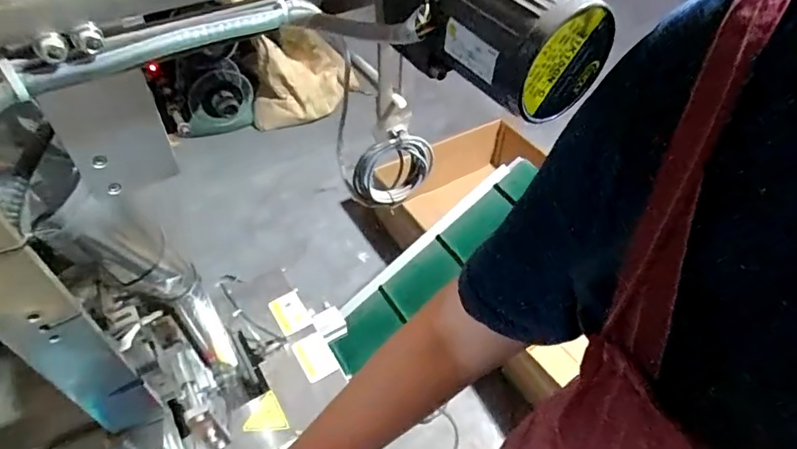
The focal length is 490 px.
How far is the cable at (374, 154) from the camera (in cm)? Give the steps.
Endpoints: (353, 171), (430, 170)
Actual size ≈ 7.9 cm
Apparent size = sqrt((430 - 353)^2 + (171 - 170)^2) = 77 px
Distance from the camera = focal length * actual size / apparent size = 490 * 7.9 / 77 = 50.3 cm
